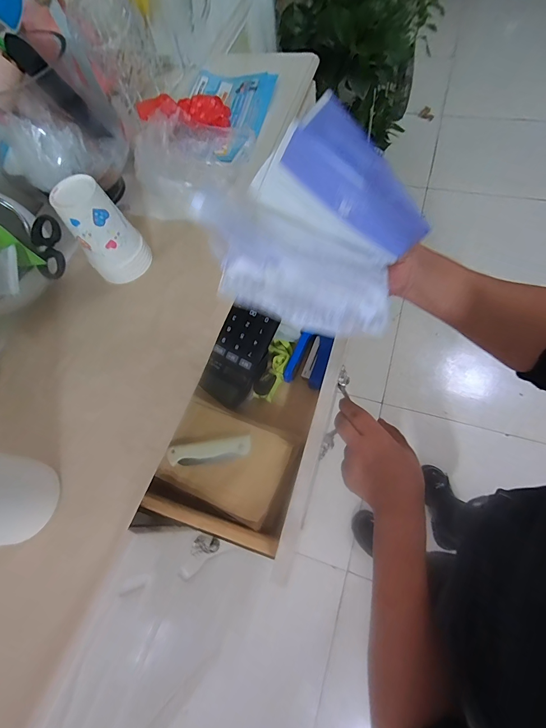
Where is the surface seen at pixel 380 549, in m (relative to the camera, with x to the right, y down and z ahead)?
(0.104, 0.179, 0.329)

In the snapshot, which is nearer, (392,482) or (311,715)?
(392,482)

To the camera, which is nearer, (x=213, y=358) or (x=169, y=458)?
(x=169, y=458)

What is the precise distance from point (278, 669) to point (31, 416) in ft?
3.778

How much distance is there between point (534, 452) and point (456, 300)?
1.202 meters

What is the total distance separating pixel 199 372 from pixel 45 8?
1.625ft

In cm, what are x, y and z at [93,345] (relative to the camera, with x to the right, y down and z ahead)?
(-21.4, -2.2, 40.7)

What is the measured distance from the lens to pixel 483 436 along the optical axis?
4.116 ft

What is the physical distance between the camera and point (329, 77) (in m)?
1.047

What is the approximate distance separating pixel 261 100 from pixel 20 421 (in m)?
0.593

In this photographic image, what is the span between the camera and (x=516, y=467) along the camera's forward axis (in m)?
1.167

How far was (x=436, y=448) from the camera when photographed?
121.6 centimetres

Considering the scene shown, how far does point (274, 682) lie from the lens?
40.87 inches

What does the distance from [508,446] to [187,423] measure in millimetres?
1257

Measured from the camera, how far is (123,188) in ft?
1.728

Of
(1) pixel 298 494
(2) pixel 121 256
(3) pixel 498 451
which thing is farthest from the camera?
(3) pixel 498 451

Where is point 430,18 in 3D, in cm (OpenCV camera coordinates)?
(89.6, -196.3, 193.6)

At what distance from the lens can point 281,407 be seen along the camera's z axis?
0.470 meters

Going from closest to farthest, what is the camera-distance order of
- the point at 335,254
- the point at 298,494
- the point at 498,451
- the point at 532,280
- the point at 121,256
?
the point at 335,254
the point at 298,494
the point at 121,256
the point at 498,451
the point at 532,280

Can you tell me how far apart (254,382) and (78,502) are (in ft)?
0.775

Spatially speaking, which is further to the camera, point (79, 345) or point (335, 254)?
point (79, 345)

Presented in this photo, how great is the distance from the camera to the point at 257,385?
0.462 metres

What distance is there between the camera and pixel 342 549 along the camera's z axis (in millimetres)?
1159
